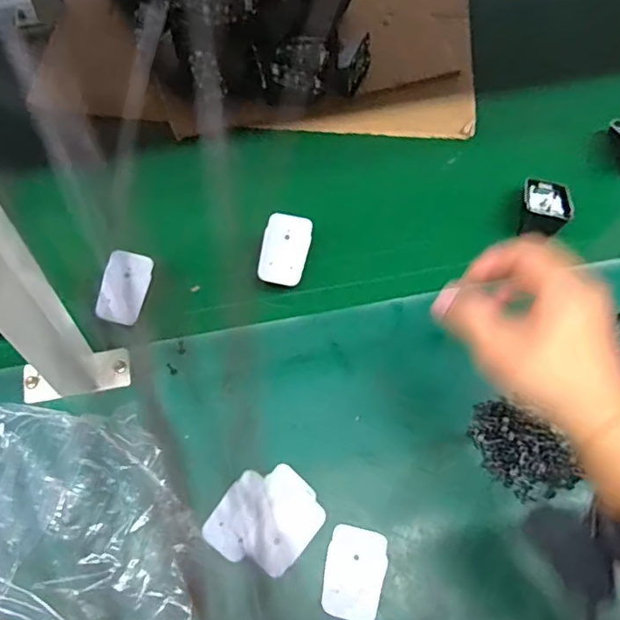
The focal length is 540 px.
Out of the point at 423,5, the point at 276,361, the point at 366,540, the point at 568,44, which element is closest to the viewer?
the point at 366,540

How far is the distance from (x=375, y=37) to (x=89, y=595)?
0.706 meters

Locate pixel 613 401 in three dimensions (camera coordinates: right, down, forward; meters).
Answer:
(0.182, 0.058, 0.354)

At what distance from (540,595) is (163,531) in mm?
299

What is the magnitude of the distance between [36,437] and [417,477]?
0.330 metres

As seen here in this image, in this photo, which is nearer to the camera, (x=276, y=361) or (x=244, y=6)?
(x=276, y=361)

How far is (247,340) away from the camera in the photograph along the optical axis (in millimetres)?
511

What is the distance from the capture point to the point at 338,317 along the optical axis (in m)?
0.529

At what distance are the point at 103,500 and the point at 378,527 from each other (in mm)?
233

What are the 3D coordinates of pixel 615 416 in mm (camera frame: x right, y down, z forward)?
(182, 68, 351)

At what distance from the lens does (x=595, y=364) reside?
36.5 cm

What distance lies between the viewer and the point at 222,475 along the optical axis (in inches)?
17.49

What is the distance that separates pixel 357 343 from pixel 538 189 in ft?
0.874

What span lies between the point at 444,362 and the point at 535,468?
0.379 feet

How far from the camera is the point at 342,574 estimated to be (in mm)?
415

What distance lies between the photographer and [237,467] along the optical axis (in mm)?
449

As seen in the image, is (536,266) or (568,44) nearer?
(536,266)

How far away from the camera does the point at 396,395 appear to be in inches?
19.58

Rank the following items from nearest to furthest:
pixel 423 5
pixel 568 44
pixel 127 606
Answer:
pixel 127 606 < pixel 423 5 < pixel 568 44

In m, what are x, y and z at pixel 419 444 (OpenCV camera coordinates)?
(0.094, 0.120, 0.479)

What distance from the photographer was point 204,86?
0.653 meters

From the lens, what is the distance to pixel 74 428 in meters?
0.442
